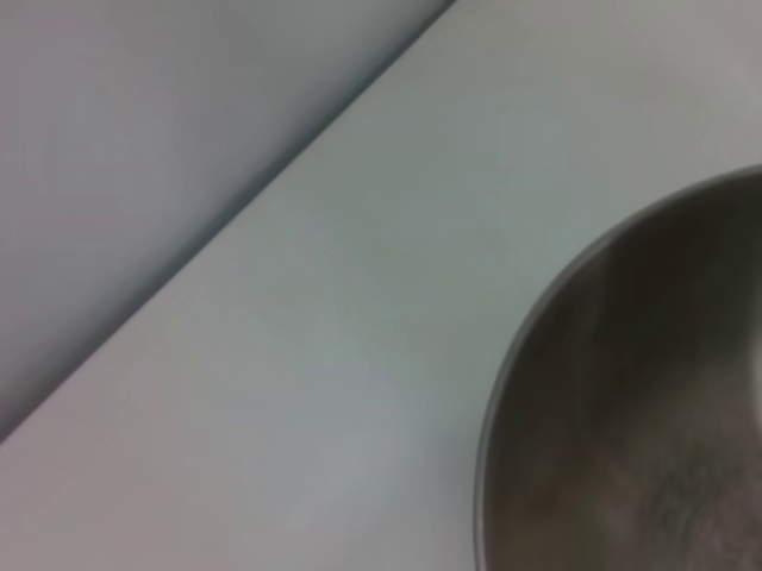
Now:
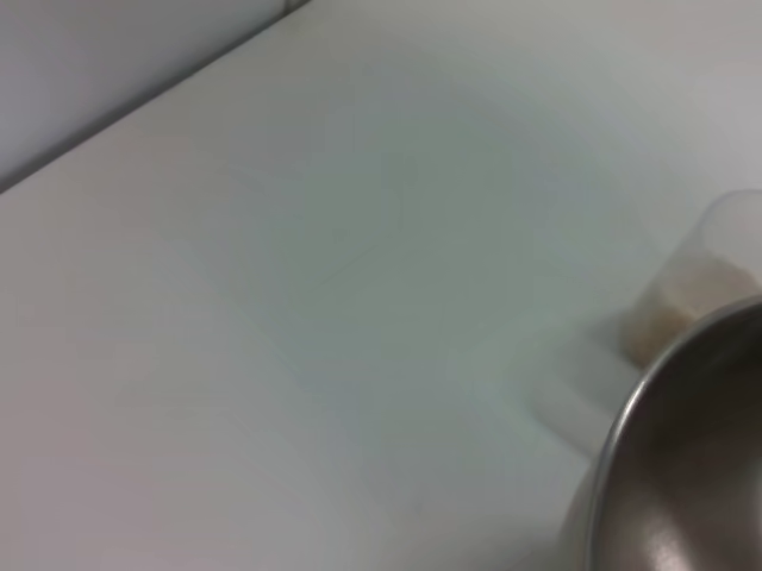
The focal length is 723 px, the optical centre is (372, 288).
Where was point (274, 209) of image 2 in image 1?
[515, 150]
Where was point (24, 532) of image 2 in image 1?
[338, 468]
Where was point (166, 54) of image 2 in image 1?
[390, 22]
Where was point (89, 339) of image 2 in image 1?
[365, 296]
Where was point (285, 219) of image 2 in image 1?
[527, 158]
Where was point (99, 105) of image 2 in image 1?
[339, 84]
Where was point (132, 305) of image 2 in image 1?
[396, 261]
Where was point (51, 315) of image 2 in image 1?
[330, 279]
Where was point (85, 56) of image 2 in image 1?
[322, 40]
